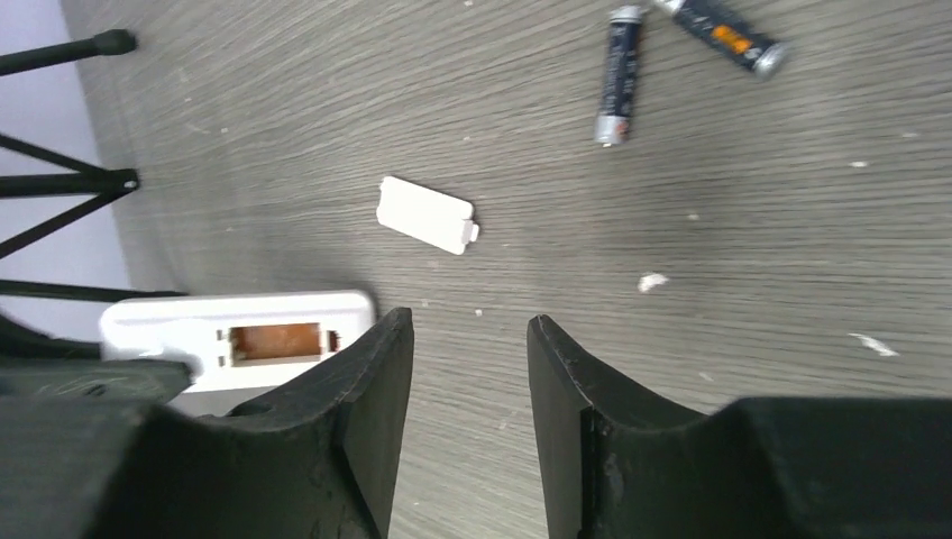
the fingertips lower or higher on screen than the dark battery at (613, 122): lower
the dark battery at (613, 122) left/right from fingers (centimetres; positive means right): 4.7
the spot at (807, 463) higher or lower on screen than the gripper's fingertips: lower
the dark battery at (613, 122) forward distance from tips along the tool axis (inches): 2.3
